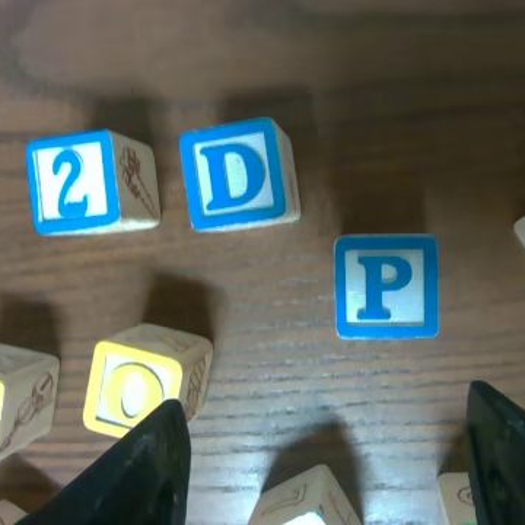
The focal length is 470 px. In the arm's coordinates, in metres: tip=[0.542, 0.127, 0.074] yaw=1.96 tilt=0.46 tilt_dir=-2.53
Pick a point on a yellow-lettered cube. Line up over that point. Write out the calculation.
Yellow-lettered cube: at (150, 365)
Where the gripper would land: (337, 360)
Offset right in the image ≈ -0.057 m
Offset up in the image ≈ 0.003 m
Image right, in the arm's axes = (cos(yaw), sin(yaw)) = (cos(1.96), sin(1.96)) = (-0.379, 0.925)
Image up, in the arm's axes = (-sin(yaw), cos(yaw)) = (-0.925, -0.379)
Move = offset right × image right + offset up × image up = -0.057 × (-0.379, 0.925) + 0.003 × (-0.925, -0.379) = (0.019, -0.054) m
New position = tip + move = (0.542, 0.127) + (0.019, -0.054) = (0.561, 0.073) m
Length of the move = √(0.019² + (-0.054)²) = 0.057 m
Lined up already (within 0.02 m)? 0.057 ≥ 0.02, so no
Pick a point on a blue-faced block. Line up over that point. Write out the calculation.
Blue-faced block: at (384, 263)
Where the gripper would land: (337, 360)
Offset right in the image ≈ 0.015 m
Offset up in the image ≈ 0.035 m
Image right, in the arm's axes = (cos(yaw), sin(yaw)) = (cos(1.96), sin(1.96)) = (-0.379, 0.925)
Image up, in the arm's axes = (-sin(yaw), cos(yaw)) = (-0.925, -0.379)
Move = offset right × image right + offset up × image up = 0.015 × (-0.379, 0.925) + 0.035 × (-0.925, -0.379) = (-0.038, 0.001) m
New position = tip + move = (0.542, 0.127) + (-0.038, 0.001) = (0.504, 0.128) m
Length of the move = √((-0.038)² + 0.001²) = 0.038 m
Lined up already (within 0.02 m)? 0.038 ≥ 0.02, so no
